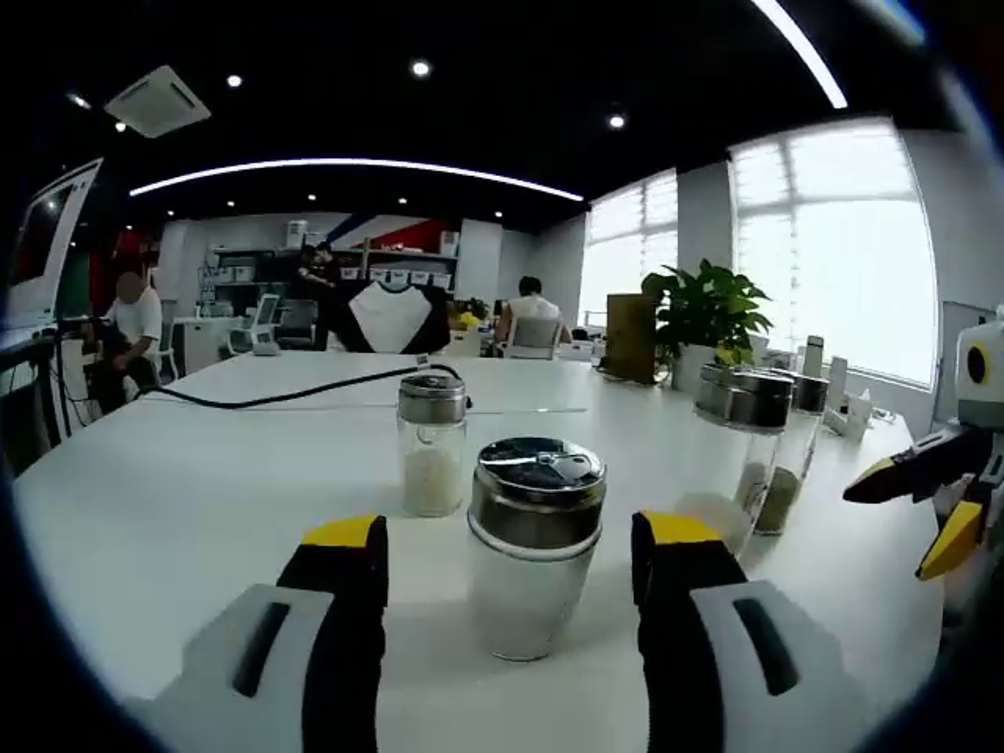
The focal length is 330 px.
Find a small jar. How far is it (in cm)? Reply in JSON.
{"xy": [430, 399], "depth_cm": 18.8}
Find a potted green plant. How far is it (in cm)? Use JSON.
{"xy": [706, 314], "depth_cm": 72.5}
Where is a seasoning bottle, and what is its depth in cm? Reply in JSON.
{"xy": [727, 455], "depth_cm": 12.3}
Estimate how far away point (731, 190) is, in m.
1.97
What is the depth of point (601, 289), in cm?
389.7
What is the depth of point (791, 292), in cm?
163.9
